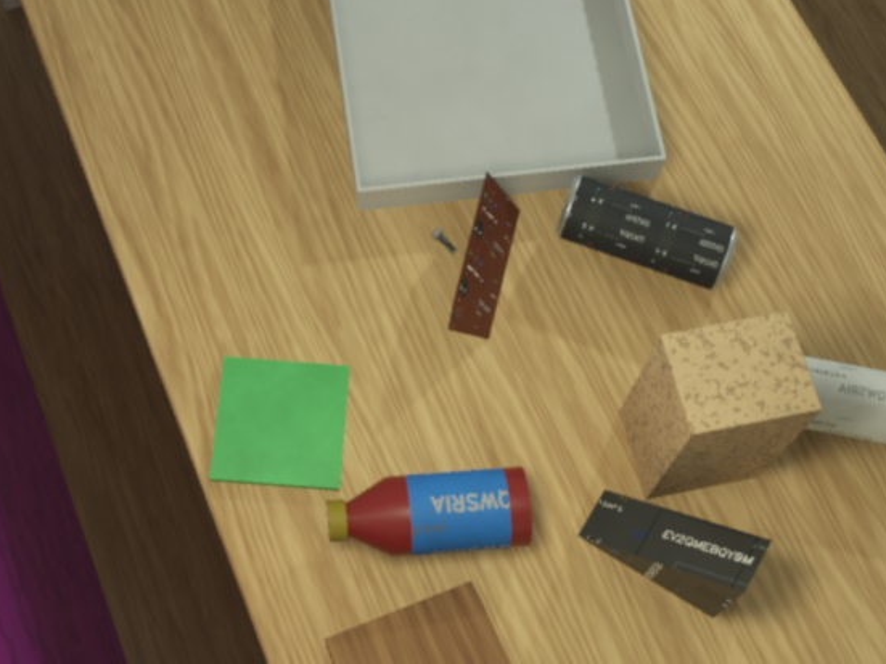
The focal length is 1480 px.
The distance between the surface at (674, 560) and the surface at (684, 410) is 5.1 inches.
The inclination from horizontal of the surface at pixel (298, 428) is 0 degrees.
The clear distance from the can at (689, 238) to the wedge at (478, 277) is 1.3 inches.
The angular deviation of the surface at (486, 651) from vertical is 74 degrees.
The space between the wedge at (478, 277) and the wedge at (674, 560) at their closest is 5.7 inches.
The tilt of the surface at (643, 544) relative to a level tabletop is 39 degrees.
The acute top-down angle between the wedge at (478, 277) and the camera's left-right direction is 77 degrees.
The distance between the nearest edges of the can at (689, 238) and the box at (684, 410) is 3.0 inches.
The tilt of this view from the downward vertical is 22 degrees.
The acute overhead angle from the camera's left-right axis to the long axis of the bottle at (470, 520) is 6 degrees.
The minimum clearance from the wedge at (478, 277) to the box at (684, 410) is 4.5 inches.
